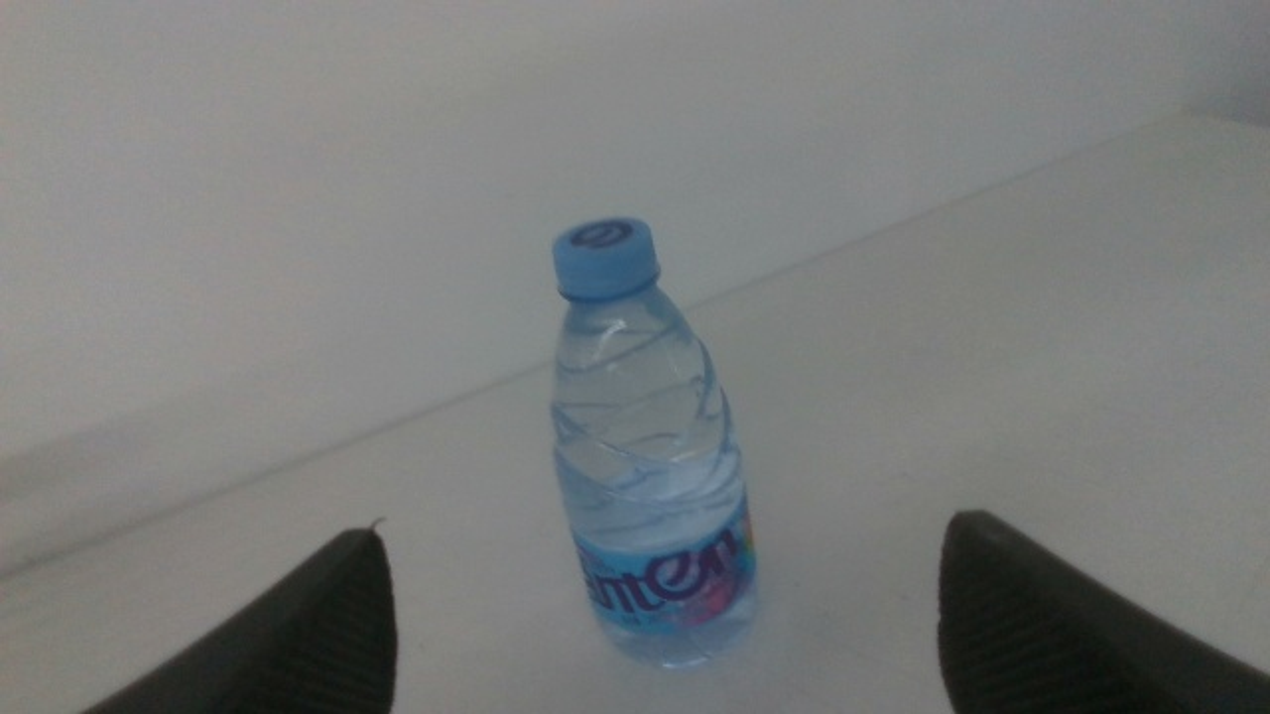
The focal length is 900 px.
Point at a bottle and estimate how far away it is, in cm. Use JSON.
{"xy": [645, 439], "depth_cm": 27.6}
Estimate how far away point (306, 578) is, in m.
0.099
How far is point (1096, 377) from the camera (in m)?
0.437
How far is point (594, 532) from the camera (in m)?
0.297
